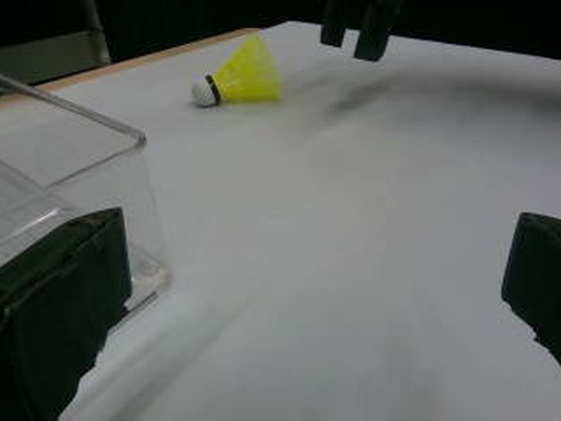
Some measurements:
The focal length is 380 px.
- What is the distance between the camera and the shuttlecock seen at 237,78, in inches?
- 14.7 in
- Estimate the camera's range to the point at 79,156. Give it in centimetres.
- 19.4 cm
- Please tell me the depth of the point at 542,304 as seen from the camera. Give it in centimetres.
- 7.7 cm
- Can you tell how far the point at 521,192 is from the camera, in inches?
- 10.4 in
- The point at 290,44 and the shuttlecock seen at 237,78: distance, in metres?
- 0.221 m
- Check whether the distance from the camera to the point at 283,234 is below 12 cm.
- No
